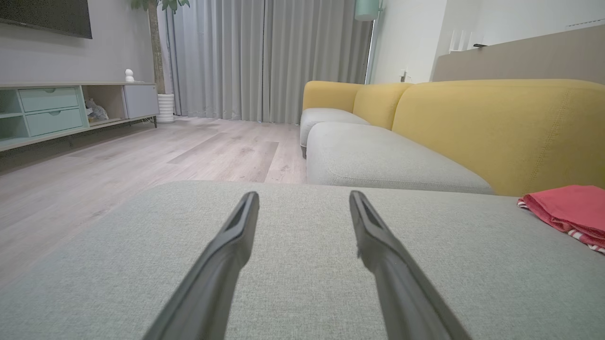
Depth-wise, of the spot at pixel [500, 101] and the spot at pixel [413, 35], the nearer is the spot at pixel [500, 101].
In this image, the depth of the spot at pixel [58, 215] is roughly 3.0 ft.
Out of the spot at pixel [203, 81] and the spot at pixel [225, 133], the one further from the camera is the spot at pixel [203, 81].
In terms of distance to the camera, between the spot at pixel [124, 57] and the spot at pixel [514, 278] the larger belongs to the spot at pixel [124, 57].
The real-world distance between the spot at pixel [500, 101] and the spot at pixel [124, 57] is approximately 10.9 ft.
